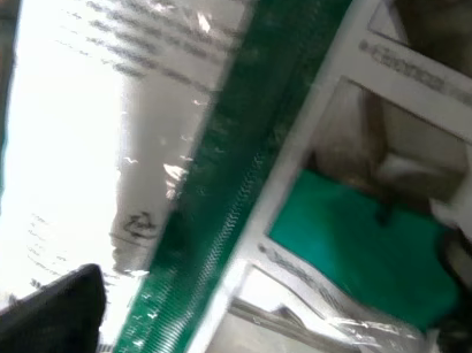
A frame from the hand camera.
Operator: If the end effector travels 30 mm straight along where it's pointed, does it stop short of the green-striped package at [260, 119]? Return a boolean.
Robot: False
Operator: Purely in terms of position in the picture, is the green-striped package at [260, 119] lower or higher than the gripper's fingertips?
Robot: Higher
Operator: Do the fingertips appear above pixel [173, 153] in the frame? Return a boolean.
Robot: False
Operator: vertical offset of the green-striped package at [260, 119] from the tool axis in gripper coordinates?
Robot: Up by 40 mm
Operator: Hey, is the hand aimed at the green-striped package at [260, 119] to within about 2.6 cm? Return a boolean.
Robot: False
